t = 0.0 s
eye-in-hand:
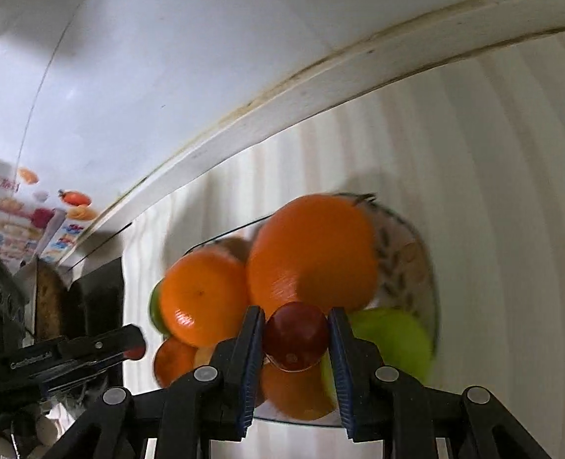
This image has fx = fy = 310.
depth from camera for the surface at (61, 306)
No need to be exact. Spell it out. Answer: Three hundred ninety-six millimetres.
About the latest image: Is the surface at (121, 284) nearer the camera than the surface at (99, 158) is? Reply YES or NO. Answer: NO.
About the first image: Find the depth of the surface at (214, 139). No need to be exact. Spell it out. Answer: Three hundred six millimetres.
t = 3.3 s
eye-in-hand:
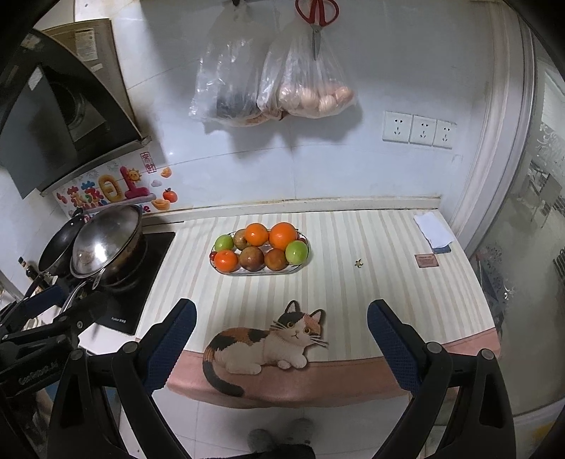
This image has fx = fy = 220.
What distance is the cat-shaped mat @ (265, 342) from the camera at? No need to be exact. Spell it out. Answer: Four hundred forty-four millimetres.
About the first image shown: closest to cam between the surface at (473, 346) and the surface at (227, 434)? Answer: The surface at (227, 434).
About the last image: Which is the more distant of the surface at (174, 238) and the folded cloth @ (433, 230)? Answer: The surface at (174, 238).
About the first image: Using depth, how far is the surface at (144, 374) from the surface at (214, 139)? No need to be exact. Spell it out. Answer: Three hundred twenty-seven millimetres.
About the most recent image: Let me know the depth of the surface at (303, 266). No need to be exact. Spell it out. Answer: Five hundred seventy-eight millimetres.
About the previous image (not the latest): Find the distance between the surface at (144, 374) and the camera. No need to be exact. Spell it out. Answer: Three hundred sixty-four millimetres.
